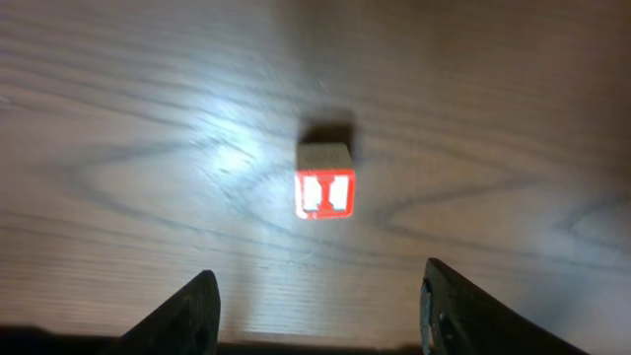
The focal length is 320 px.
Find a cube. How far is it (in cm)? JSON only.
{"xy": [325, 173], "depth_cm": 15.6}
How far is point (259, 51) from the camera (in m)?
0.156
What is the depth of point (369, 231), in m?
0.219
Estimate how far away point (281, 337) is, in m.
0.276
